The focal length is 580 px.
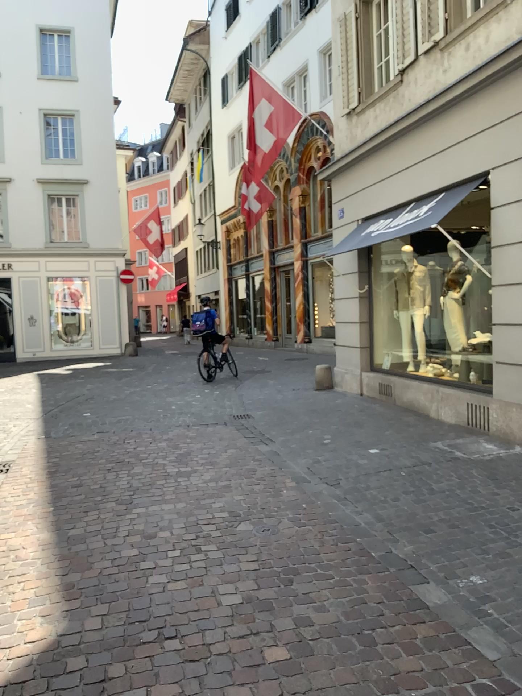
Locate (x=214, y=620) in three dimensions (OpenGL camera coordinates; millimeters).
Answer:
(-233, -1351, -2869)

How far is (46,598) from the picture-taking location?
3.16 m

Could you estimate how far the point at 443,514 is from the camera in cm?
423

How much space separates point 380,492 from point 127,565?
217 centimetres

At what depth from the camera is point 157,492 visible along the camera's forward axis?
16.1ft

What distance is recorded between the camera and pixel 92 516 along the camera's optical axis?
14.4 ft

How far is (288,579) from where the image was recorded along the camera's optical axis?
330cm

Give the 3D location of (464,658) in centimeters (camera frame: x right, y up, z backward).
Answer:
(90, -138, -257)

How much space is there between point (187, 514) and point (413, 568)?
1.72 m

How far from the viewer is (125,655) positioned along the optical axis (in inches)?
103

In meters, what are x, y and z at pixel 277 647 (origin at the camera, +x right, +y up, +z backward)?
(0.07, -1.37, -2.64)

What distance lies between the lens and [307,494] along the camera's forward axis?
476cm

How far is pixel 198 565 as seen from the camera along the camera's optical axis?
347 centimetres

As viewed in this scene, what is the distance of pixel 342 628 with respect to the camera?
280 centimetres

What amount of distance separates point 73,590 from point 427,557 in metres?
2.08
